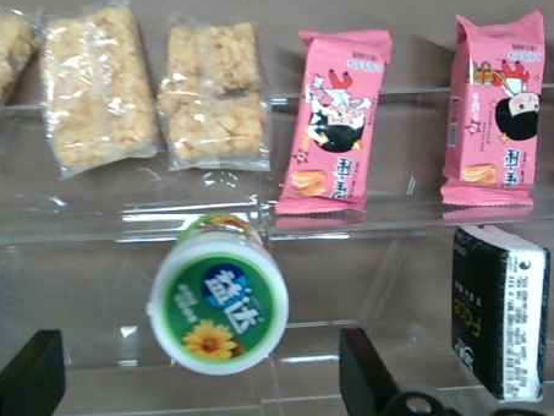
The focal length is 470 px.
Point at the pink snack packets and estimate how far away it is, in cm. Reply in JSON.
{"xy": [338, 120], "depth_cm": 28.6}
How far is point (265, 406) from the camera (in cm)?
35.7
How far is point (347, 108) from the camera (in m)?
0.286
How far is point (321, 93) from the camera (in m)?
0.285
